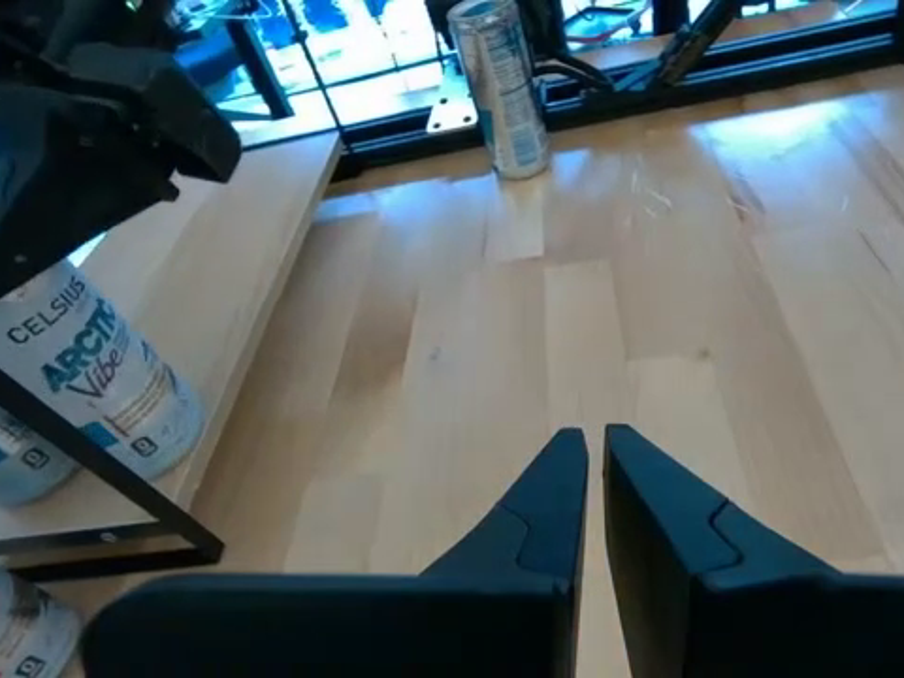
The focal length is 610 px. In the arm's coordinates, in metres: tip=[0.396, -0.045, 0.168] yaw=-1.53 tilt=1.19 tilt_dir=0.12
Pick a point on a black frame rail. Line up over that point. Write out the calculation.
Black frame rail: pixel (172, 524)
Where the gripper would land: below the picture
Gap right in the picture: about -0.210 m
Gap up in the picture: about 0.087 m
Picture right, in the arm's axes = (cos(yaw), sin(yaw)) = (cos(-1.53), sin(-1.53)) = (0.041, -0.999)
Picture up, in the arm's axes = (-sin(yaw), cos(yaw)) = (0.999, 0.041)
Move = gap right * picture right + gap up * picture up = -0.210 * (0.041, -0.999) + 0.087 * (0.999, 0.041) = (0.078, 0.213) m
Target = tip + move = (0.396, -0.045) + (0.078, 0.213) = (0.474, 0.168) m
Distance to move = sqrt(0.078^2 + 0.213^2) = 0.227 m
Lined up to begin with (within 0.02 m)? 0.227 >= 0.02, so no
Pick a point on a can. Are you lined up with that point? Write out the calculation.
Can: pixel (511, 151)
Where the gripper would land: below the picture
Gap right in the picture: about -0.051 m
Gap up in the picture: about 0.410 m
Picture right, in the arm's axes = (cos(yaw), sin(yaw)) = (cos(-1.53), sin(-1.53)) = (0.041, -0.999)
Picture up, in the arm's axes = (-sin(yaw), cos(yaw)) = (0.999, 0.041)
Move = gap right * picture right + gap up * picture up = -0.051 * (0.041, -0.999) + 0.410 * (0.999, 0.041) = (0.407, 0.068) m
Target = tip + move = (0.396, -0.045) + (0.407, 0.068) = (0.803, 0.023) m
Distance to move = sqrt(0.407^2 + 0.068^2) = 0.413 m
Lined up (within 0.02 m)? 0.413 >= 0.02, so no
